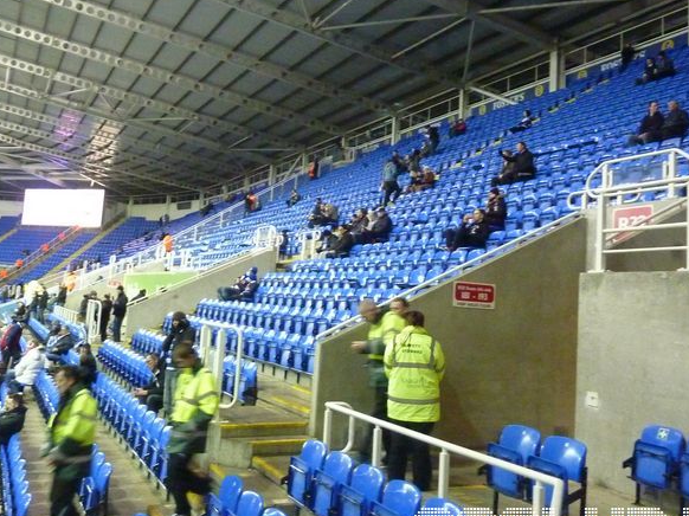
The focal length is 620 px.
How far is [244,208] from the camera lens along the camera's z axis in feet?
86.8

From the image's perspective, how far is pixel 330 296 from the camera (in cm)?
932

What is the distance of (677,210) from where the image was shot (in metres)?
6.27

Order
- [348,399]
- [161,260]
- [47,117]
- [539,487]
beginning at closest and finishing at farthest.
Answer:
[539,487] < [348,399] < [161,260] < [47,117]

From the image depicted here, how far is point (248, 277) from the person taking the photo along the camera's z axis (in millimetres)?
12716

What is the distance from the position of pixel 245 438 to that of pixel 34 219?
88.1 ft

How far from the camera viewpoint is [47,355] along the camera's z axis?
9.99m

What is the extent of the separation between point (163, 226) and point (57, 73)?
15.5 meters

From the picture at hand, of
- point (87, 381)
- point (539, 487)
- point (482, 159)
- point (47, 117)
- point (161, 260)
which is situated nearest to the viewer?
point (539, 487)

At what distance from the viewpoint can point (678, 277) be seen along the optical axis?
537cm

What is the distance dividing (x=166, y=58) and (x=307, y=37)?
4.70 metres

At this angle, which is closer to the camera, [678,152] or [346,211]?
[678,152]

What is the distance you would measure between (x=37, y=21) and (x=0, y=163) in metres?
18.4

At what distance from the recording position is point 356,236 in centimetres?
1219

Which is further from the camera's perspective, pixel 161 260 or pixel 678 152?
pixel 161 260

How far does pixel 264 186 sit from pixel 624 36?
17.1 meters

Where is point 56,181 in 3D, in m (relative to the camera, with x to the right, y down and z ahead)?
(-16.99, -4.49, 35.05)

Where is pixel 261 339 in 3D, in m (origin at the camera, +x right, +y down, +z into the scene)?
(-1.18, 1.14, 8.70)

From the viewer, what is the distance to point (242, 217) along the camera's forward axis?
25.5 meters

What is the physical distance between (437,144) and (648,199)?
392 inches

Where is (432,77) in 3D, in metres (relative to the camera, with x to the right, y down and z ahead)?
(2.47, -5.11, 17.48)

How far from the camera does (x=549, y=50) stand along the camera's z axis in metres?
15.7

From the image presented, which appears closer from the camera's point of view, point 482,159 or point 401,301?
point 401,301
